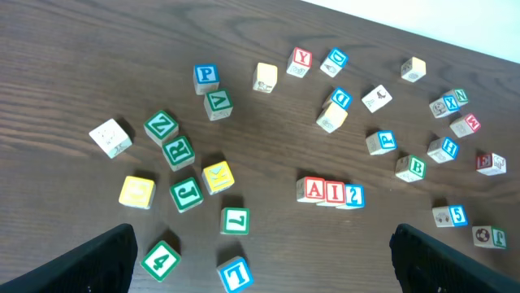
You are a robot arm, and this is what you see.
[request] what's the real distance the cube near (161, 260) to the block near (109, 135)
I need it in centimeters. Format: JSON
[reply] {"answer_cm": 15}
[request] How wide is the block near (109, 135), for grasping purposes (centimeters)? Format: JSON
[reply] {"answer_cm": 3}
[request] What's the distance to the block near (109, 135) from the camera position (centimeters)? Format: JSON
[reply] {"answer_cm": 30}
